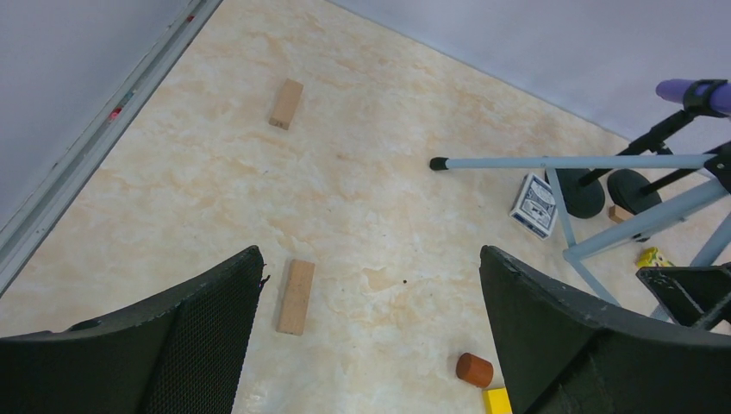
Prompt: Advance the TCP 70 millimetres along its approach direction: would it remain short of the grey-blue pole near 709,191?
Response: Yes

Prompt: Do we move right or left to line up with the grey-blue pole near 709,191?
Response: Pretty sure it's right.

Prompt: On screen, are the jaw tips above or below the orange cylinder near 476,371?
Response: In the frame, the jaw tips are above the orange cylinder near 476,371.

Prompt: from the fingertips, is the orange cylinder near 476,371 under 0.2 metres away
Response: No

